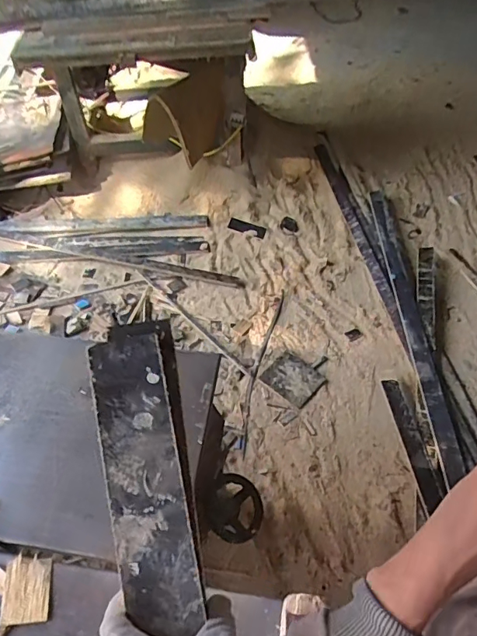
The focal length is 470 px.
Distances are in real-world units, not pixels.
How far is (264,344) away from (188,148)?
3.112ft

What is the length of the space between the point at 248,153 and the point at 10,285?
1.290 m

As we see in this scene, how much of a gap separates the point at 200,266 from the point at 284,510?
3.835 ft

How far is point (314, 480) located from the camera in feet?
5.012

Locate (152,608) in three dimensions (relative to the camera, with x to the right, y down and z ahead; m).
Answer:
(-0.068, 0.229, 0.362)

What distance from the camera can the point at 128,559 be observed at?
367 millimetres

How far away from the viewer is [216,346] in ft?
6.114

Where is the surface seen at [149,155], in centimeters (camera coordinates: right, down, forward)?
(-42.8, -78.0, 228.2)

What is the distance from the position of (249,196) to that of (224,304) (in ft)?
2.418

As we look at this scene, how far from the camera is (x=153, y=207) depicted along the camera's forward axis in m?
2.357

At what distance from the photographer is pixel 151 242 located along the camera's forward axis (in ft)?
7.325

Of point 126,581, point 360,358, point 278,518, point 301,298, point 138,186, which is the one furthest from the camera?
point 138,186

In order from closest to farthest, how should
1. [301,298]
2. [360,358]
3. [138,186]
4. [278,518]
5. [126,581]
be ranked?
[126,581] < [278,518] < [360,358] < [301,298] < [138,186]

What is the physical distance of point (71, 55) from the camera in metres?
1.514

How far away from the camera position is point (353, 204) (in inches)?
102.56

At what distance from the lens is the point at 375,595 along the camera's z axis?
0.395 m

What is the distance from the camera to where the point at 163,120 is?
1951 millimetres

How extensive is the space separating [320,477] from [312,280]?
0.951 meters

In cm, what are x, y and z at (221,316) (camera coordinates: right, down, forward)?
(-7.1, -0.7, 198.6)

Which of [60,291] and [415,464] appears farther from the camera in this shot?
[60,291]

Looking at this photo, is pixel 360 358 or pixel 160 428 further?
pixel 360 358

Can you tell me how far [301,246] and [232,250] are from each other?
0.352 meters

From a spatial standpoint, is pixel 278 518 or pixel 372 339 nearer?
pixel 278 518
